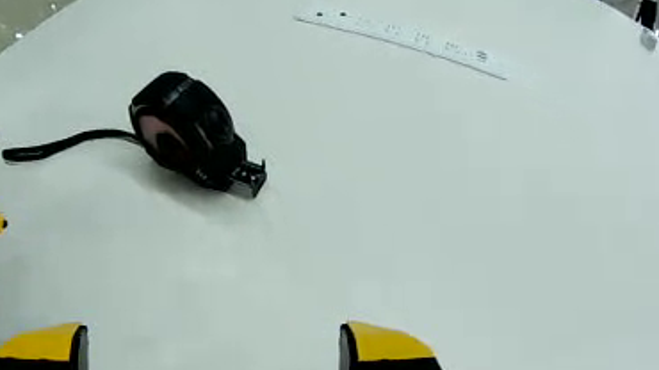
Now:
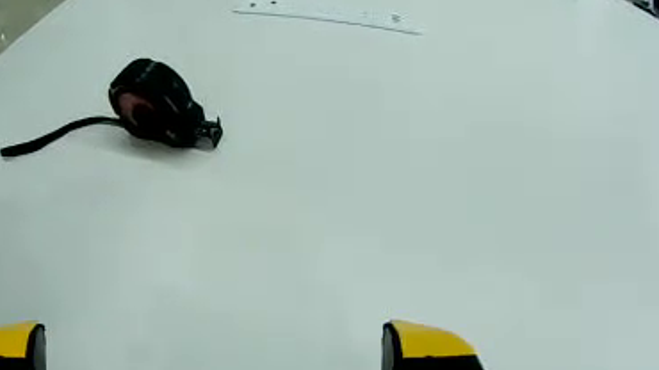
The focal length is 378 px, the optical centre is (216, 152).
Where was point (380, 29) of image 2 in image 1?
[461, 66]
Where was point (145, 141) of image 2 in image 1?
[169, 171]
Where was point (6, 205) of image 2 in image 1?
hidden
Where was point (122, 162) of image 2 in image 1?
[139, 191]
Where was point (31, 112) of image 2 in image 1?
[48, 107]
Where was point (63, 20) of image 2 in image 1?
[103, 2]
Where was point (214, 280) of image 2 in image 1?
[226, 369]
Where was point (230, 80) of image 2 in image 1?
[283, 106]
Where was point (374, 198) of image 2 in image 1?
[435, 291]
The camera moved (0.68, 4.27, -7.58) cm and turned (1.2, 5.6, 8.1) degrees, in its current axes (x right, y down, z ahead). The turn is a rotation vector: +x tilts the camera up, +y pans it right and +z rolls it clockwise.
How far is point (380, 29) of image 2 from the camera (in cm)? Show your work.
Same point in image 1: (461, 66)
Lens distortion: too large to triangulate
Estimated depth ≈ 49.1 cm
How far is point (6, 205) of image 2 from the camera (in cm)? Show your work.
Same point in image 1: hidden, so can't triangulate
Estimated depth ≈ 38.2 cm
